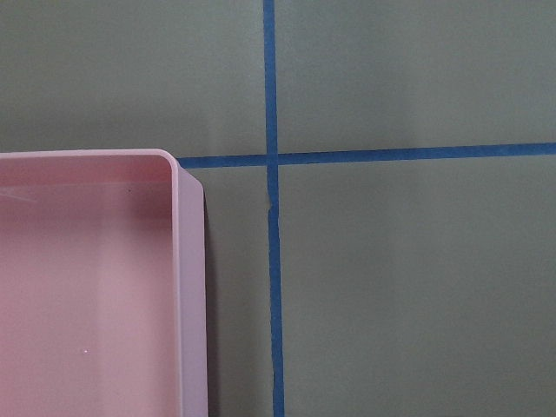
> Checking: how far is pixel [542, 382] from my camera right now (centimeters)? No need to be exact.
The camera is 35 cm from pixel [542, 382].
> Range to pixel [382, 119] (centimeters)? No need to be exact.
Looks like 36 cm.
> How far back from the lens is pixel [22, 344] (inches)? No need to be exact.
Roughly 15 in from the viewpoint.
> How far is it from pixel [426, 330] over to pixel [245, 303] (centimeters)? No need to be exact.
Somewhere around 16 cm.
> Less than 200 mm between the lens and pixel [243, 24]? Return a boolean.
False
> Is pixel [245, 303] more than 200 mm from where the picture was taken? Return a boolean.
True
